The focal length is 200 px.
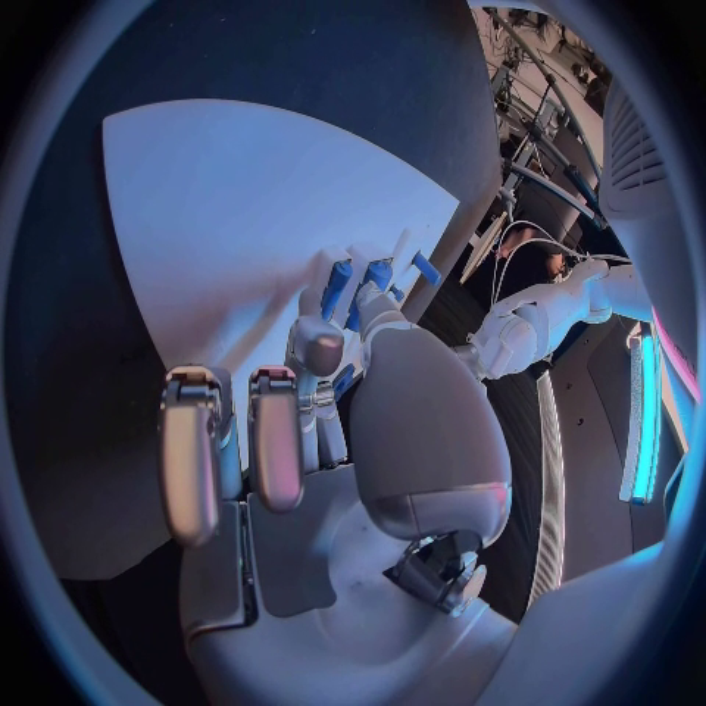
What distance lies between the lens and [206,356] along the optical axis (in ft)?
0.34

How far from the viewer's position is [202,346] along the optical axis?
9.9 centimetres

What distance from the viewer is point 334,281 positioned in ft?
0.42

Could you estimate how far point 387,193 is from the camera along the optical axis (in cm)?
13.5

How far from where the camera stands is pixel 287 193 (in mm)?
84

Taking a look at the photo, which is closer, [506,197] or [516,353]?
[516,353]

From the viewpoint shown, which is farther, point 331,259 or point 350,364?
point 350,364

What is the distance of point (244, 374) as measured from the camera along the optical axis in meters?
0.15

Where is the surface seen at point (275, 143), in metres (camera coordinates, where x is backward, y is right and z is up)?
(-0.063, -0.031, 0.072)

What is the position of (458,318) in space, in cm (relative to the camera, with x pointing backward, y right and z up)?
(-181.1, 112.0, 27.4)

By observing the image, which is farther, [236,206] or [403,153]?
[403,153]

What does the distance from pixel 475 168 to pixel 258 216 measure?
0.34m

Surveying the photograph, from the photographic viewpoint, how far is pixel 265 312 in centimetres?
12.5

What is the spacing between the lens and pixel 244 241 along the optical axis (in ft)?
0.27

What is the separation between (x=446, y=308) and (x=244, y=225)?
2.03m

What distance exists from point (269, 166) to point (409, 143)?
11.2 cm

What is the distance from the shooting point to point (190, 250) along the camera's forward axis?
2.55 inches

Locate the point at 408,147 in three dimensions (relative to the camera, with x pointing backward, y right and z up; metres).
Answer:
(-0.116, 0.046, 0.125)

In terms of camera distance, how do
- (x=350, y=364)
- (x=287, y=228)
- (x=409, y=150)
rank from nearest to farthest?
1. (x=287, y=228)
2. (x=409, y=150)
3. (x=350, y=364)

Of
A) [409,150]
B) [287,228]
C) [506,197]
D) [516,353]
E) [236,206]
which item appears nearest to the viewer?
[236,206]

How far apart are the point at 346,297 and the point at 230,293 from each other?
93 millimetres

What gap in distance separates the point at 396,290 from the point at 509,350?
0.691 ft

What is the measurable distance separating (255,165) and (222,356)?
0.312 feet
